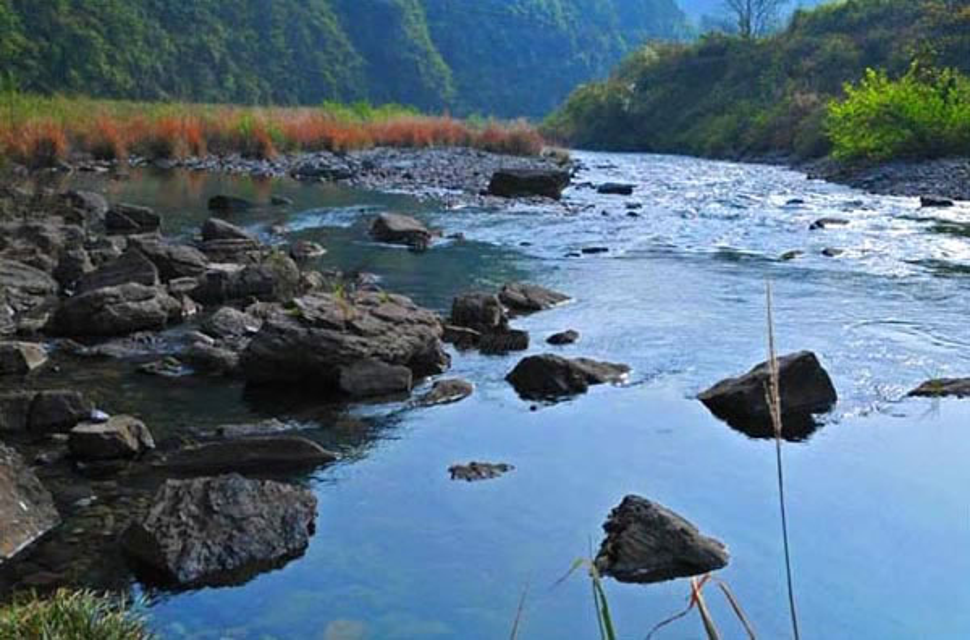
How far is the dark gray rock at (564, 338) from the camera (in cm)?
968.8
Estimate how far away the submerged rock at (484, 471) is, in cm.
637.5
